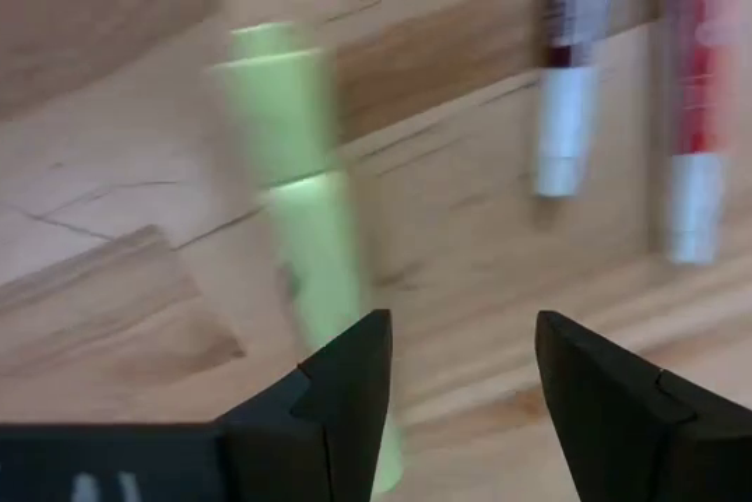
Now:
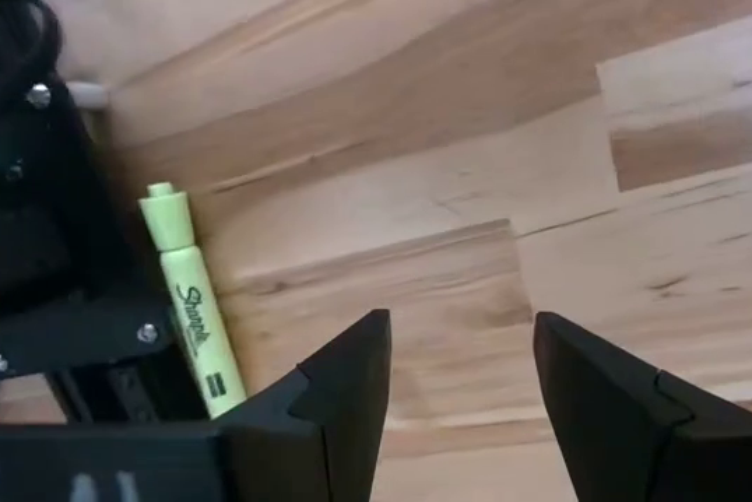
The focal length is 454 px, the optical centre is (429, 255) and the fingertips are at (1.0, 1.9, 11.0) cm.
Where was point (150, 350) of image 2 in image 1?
out of view
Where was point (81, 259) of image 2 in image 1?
out of view
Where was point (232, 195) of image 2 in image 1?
out of view
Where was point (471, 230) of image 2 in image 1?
[105, 250]
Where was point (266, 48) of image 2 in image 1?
out of view
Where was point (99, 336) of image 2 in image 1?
out of view
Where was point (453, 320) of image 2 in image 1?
[134, 377]
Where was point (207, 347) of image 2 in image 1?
out of view
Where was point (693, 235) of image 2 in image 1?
[420, 206]
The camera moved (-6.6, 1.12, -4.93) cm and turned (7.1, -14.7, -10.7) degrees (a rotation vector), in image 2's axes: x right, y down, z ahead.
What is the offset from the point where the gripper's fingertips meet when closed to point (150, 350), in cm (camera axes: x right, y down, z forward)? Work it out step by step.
In image 1: out of view, so can't triangulate
Estimated depth ≈ 20.7 cm
Right of the camera ≈ -12.9 cm
Down from the camera ≈ 4.4 cm
From the fingertips = (right, down, depth) - fingertips = (-12.9, 4.4, 20.7) - (1.0, 1.9, 11.0) = (-13.9, 2.5, 9.7) cm
Would closing now pinch that exact spot? no
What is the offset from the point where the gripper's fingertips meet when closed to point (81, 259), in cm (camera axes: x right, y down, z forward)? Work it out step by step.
In image 1: out of view, so can't triangulate
Estimated depth ≈ 19.6 cm
Right of the camera ≈ -15.2 cm
Down from the camera ≈ 0.2 cm
From the fingertips = (right, down, depth) - fingertips = (-15.2, 0.2, 19.6) - (1.0, 1.9, 11.0) = (-16.2, -1.7, 8.6) cm
Would closing now pinch that exact spot? no
